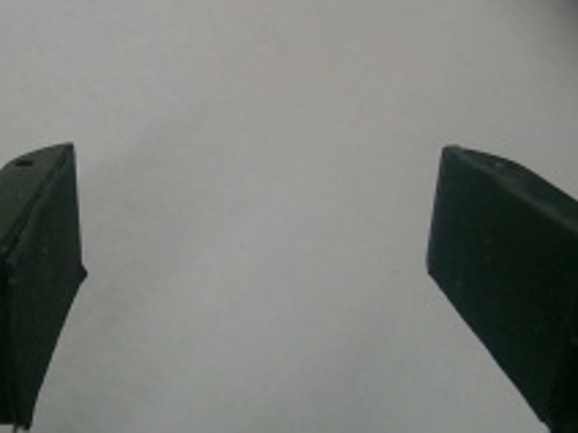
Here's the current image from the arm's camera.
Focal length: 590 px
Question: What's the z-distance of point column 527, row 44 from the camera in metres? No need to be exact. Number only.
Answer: 0.30

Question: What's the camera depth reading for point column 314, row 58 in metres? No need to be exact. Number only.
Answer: 0.23

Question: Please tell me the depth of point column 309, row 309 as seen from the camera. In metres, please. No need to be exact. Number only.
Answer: 0.18

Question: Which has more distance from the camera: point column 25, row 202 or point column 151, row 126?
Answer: point column 151, row 126

